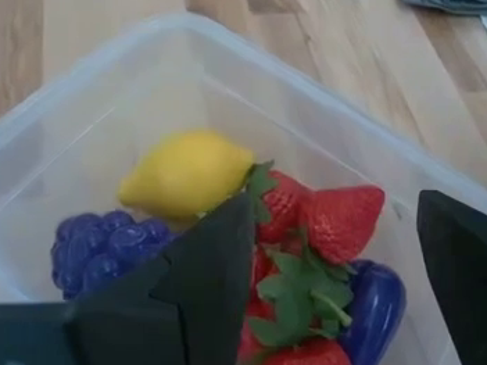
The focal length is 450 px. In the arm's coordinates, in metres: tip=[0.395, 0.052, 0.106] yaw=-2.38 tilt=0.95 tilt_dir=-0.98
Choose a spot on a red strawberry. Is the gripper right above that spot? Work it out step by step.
Red strawberry: at (340, 213)
Going straight down, the gripper lands at: (277, 284)
Error right in the picture ≈ 0.024 m
Error up in the picture ≈ 0.028 m
Picture right, in the arm's axes = (cos(yaw), sin(yaw)) = (cos(-2.38), sin(-2.38)) = (-0.724, -0.690)
Picture up, in the arm's axes = (-sin(yaw), cos(yaw)) = (0.690, -0.724)
Move = error right * picture right + error up * picture up = 0.024 * (-0.724, -0.690) + 0.028 * (0.690, -0.724) = (0.002, -0.037) m
Goal = tip + move = (0.395, 0.052) + (0.002, -0.037) = (0.397, 0.015) m
Length of the move = sqrt(0.002^2 + (-0.037)^2) = 0.037 m
Lined up (within 0.02 m)? 0.037 >= 0.02, so no
